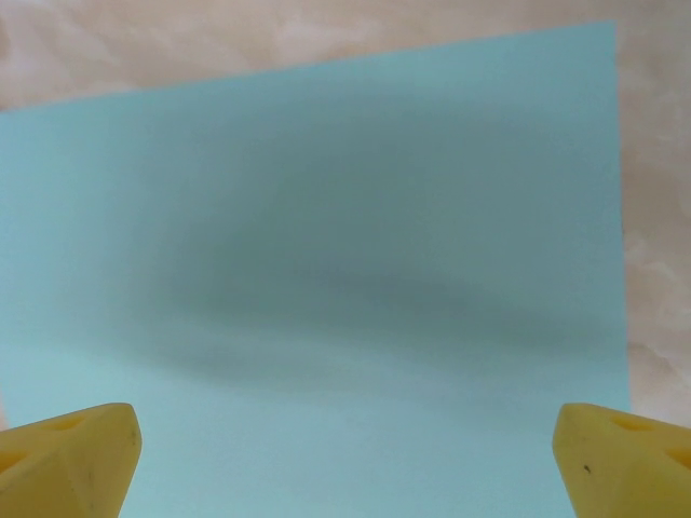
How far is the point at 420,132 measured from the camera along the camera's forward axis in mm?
118

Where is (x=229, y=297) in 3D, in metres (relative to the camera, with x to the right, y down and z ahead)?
(-0.034, 0.010, 0.123)

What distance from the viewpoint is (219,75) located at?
113 millimetres

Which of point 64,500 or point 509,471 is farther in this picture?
point 509,471

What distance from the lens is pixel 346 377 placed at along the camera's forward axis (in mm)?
129

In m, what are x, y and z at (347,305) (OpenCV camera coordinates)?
(0.000, 0.012, 0.126)

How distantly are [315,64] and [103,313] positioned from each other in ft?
0.304

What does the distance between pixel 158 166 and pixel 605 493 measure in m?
0.127

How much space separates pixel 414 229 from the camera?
123mm

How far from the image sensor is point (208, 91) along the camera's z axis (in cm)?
11.3

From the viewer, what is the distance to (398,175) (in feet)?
0.394

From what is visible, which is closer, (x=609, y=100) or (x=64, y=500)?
(x=64, y=500)

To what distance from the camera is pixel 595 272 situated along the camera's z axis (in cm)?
12.8

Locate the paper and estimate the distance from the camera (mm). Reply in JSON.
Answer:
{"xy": [324, 270], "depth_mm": 123}

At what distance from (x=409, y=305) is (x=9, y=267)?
0.115 m

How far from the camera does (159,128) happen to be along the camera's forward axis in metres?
0.114

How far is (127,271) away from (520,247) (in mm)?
114

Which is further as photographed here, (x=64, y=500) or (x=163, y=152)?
(x=163, y=152)
